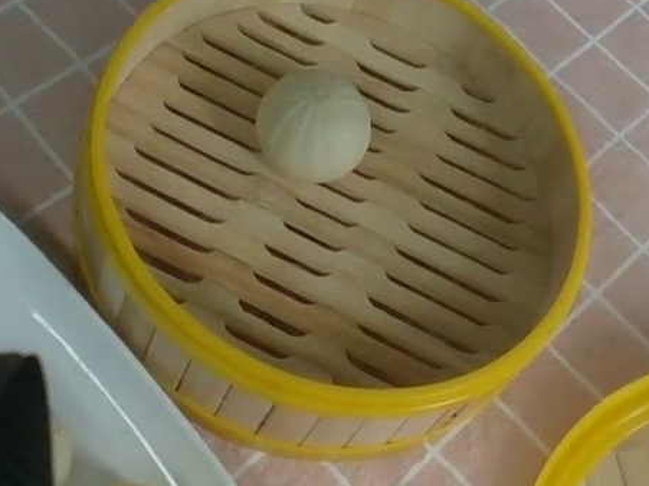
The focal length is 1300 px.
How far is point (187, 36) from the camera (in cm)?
62.5
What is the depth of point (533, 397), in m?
0.594
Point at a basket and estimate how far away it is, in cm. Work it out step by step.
Position in the image: (333, 308)
Edges: (159, 0), (493, 394)
Span in pixels = √((493 - 159)² + (394 - 0)²) = 517 px
Physical span ≈ 22.7 cm
Distance = focal length · physical span / span in pixels = 1300 · 22.7 / 517 = 57.1 cm
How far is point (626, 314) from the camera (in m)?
0.627
